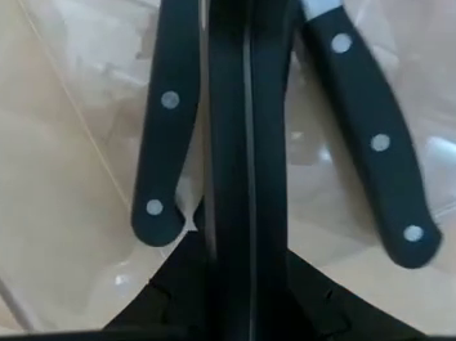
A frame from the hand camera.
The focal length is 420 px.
the knife handle at (352, 79) end-to-end length (inches) = 3.9
